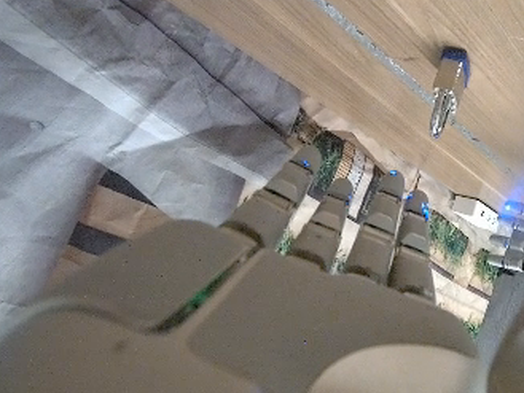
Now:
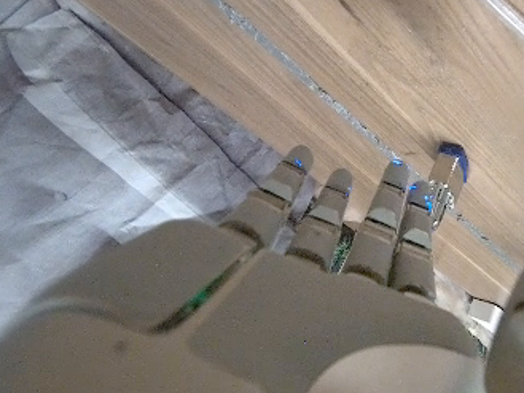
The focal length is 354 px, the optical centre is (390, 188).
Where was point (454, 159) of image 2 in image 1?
[458, 65]
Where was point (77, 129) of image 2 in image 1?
[35, 49]
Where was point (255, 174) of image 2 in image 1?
[237, 88]
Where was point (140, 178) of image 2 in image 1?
[118, 100]
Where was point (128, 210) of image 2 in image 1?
[111, 135]
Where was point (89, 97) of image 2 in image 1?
[39, 9]
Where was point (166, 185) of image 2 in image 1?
[146, 105]
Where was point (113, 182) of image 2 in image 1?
[90, 106]
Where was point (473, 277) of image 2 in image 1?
[458, 175]
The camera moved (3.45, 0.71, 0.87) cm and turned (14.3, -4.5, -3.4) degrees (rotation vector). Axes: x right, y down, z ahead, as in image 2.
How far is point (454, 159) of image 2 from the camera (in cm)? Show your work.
Match in image 1: (458, 65)
Lens distortion: small, but non-square pixels can throw off triangulation
Estimated depth ≈ 33.7 cm
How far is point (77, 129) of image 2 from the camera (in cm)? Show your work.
Match in image 1: (35, 49)
Lens distortion: small, but non-square pixels can throw off triangulation
Estimated depth ≈ 44.7 cm
